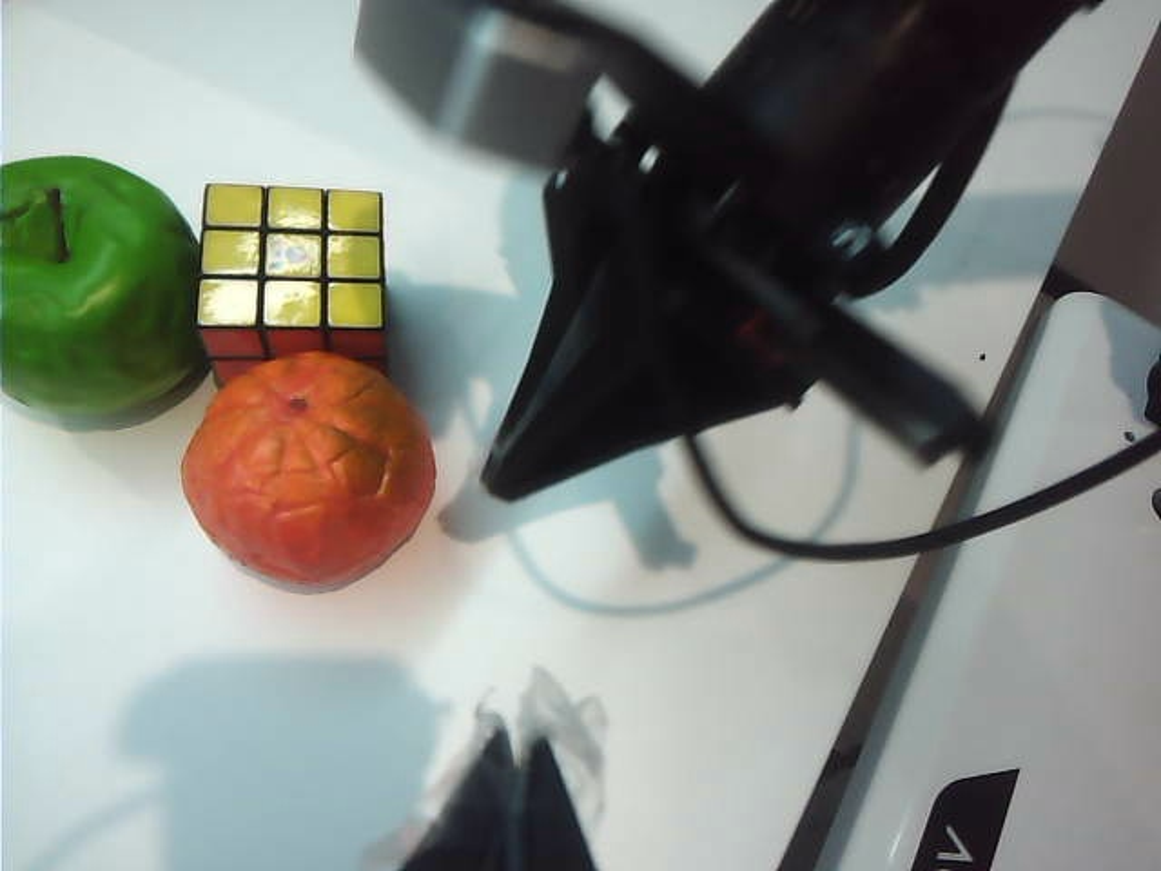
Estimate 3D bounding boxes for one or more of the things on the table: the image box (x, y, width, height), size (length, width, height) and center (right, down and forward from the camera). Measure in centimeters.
orange persimmon fruit: [181, 352, 254, 236]; [6.5, 6.4, 7.0]; [-8.3, 1.8, 26.7] cm

